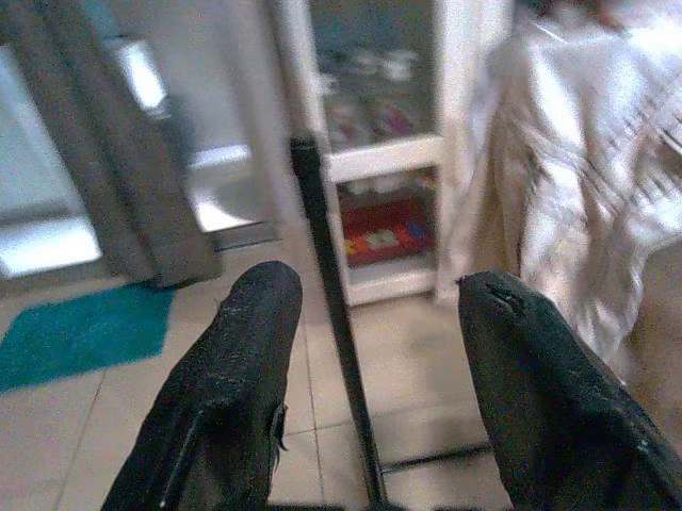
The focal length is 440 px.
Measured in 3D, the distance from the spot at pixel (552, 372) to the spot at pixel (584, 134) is 47.1 cm.
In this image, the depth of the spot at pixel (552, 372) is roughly 6.5 cm.
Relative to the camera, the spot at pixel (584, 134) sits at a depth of 45.4 cm.
